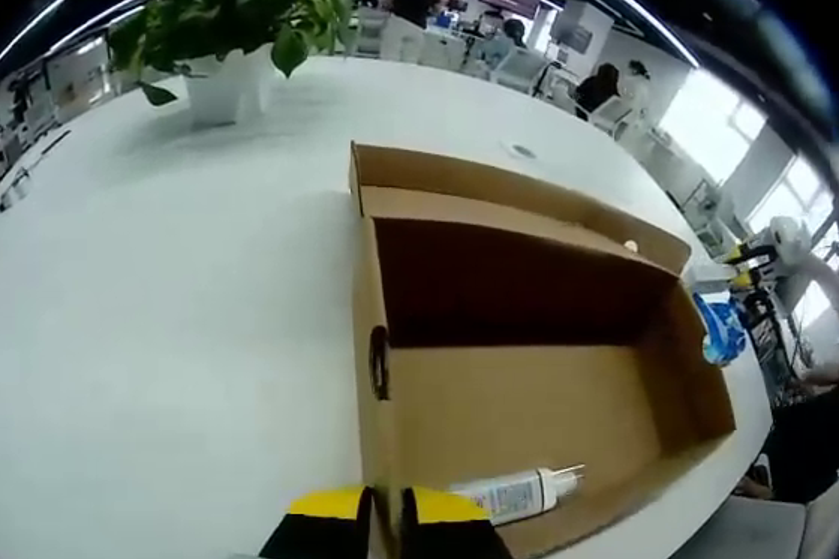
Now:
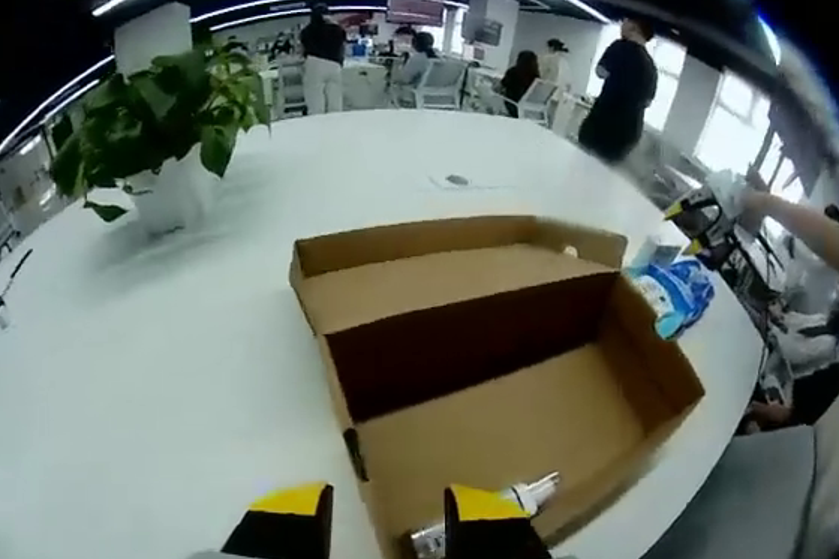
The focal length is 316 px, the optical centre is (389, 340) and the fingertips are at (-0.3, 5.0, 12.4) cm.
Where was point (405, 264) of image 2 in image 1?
[465, 201]
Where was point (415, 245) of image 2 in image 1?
[478, 187]
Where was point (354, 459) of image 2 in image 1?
[374, 371]
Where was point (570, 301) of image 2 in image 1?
[623, 292]
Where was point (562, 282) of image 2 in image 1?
[626, 261]
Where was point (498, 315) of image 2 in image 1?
[557, 270]
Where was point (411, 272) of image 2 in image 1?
[471, 205]
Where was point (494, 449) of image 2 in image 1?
[523, 420]
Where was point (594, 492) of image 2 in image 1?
[615, 500]
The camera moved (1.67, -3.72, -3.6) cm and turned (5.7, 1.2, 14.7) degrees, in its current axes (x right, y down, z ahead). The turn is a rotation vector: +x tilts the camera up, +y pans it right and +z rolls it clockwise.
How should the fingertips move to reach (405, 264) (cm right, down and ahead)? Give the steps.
In image 1: (465, 201)
Lens distortion: too large to triangulate
Depth by eye ~ 31.5 cm
Right of the camera ~ 1.6 cm
Down from the camera ~ -7.8 cm
From the fingertips = (right, down, depth) - fingertips = (1.6, -7.8, 31.5) - (-0.3, 5.0, 12.4) = (1.9, -12.8, 19.1) cm
Between the fingers? no
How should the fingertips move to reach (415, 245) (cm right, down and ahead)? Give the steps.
In image 1: (478, 187)
Lens distortion: too large to triangulate
Depth by eye ~ 33.7 cm
Right of the camera ~ 2.9 cm
Down from the camera ~ -10.6 cm
From the fingertips = (right, down, depth) - fingertips = (2.9, -10.6, 33.7) - (-0.3, 5.0, 12.4) = (3.2, -15.6, 21.3) cm
Between the fingers? no
